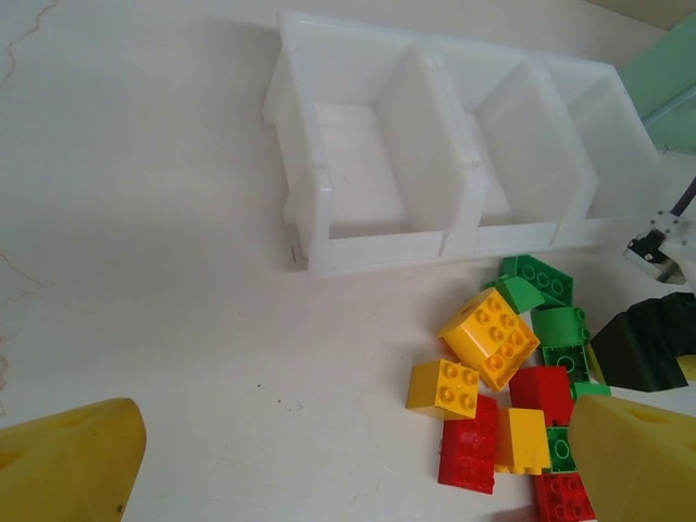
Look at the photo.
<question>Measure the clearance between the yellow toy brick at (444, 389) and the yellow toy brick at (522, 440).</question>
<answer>3.0 cm</answer>
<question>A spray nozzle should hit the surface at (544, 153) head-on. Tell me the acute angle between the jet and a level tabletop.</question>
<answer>9°</answer>
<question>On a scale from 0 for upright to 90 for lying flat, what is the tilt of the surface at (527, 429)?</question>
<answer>89°</answer>
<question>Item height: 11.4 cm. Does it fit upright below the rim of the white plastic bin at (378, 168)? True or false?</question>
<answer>False</answer>
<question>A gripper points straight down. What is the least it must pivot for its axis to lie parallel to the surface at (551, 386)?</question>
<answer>86°</answer>
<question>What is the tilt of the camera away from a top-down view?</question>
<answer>31°</answer>
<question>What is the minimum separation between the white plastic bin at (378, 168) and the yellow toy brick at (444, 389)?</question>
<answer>6.9 cm</answer>
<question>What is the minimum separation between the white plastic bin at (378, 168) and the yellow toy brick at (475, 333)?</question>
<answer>4.1 cm</answer>
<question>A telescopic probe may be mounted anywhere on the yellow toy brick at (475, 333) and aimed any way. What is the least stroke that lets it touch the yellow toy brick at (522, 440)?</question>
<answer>3.3 cm</answer>
